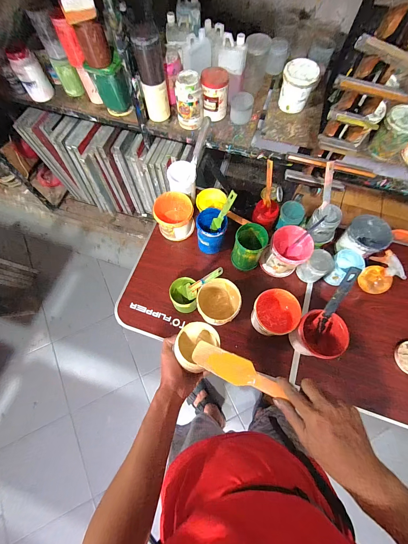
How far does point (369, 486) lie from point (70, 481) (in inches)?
55.74

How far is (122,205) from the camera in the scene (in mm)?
1505

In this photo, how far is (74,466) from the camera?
117.0 centimetres

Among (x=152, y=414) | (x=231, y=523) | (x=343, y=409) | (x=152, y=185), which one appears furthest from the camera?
(x=152, y=185)

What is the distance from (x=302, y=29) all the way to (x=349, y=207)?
99.0 centimetres

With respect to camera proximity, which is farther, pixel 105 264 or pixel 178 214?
pixel 105 264

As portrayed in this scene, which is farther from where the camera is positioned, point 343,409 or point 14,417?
point 14,417

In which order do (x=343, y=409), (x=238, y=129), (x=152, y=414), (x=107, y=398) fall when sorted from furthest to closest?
(x=107, y=398)
(x=238, y=129)
(x=152, y=414)
(x=343, y=409)

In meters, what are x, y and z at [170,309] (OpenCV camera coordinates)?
(-0.111, 0.126, 0.798)

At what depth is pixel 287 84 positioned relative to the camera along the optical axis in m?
0.907

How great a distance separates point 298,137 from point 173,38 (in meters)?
0.609

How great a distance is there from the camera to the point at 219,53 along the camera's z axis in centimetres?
87.1

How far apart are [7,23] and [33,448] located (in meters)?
1.792

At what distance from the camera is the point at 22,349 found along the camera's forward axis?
1.410 meters

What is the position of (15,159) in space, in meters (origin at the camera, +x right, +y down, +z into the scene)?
(-1.167, -0.696, 1.482)

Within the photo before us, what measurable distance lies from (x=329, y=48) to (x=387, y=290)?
978mm

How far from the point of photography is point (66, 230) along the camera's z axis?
169.1 cm

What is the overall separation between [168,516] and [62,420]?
46.18 inches

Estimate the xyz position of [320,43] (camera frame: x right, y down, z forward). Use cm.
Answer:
(47.7, -93.5, 98.3)

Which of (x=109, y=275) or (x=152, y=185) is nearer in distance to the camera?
(x=152, y=185)

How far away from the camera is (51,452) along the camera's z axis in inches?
47.31

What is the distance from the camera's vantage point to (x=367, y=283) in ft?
2.580

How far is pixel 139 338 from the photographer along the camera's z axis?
1.399 m
